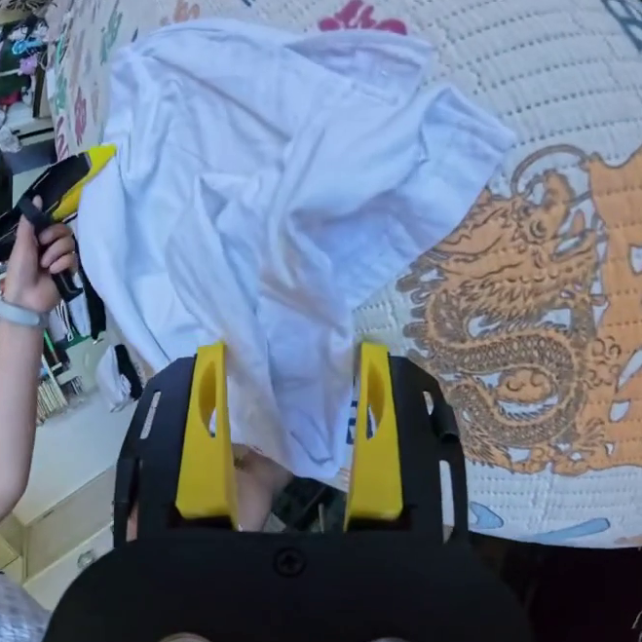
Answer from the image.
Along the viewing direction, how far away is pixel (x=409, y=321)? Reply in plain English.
0.127 m or so.
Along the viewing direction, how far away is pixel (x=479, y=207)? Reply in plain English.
0.092 m or so.
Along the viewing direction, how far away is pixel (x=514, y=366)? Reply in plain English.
0.102 m or so.
